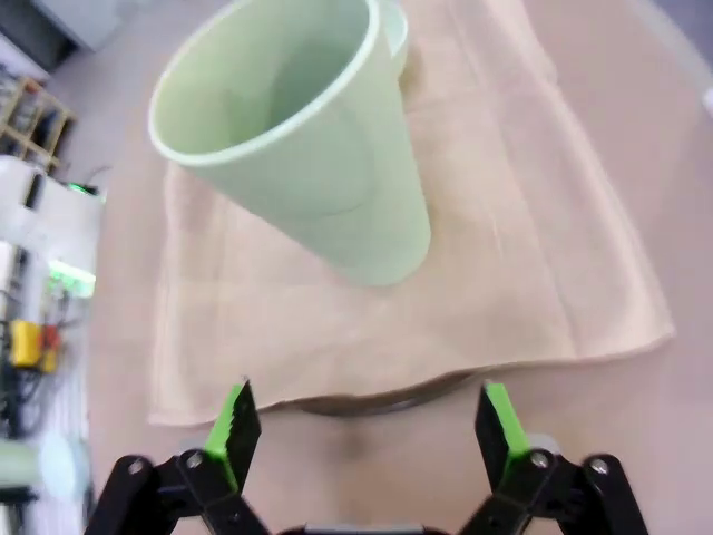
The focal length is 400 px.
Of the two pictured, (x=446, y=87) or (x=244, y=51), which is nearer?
(x=244, y=51)

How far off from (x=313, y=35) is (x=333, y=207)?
0.074 m

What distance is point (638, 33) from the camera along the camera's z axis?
0.248 meters

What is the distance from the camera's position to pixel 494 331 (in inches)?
8.28

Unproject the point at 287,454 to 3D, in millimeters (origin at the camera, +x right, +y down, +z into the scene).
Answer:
(-48, 113, 239)

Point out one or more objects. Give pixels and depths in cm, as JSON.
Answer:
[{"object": "cup", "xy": [302, 145], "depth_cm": 10.8}]

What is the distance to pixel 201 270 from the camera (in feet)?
0.954

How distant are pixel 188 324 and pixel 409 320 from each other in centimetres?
17.2

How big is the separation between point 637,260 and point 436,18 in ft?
0.856

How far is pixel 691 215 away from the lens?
7.76 inches

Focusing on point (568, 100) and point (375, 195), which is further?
point (568, 100)

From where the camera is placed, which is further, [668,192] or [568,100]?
[568,100]

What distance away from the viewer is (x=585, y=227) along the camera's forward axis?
0.681 feet

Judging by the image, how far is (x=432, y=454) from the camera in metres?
0.212

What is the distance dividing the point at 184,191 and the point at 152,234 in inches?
2.14

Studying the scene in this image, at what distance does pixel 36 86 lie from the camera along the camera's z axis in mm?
2096

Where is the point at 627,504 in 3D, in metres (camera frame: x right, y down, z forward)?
(0.061, 0.053, 0.068)

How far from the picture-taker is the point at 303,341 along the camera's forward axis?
0.246 metres
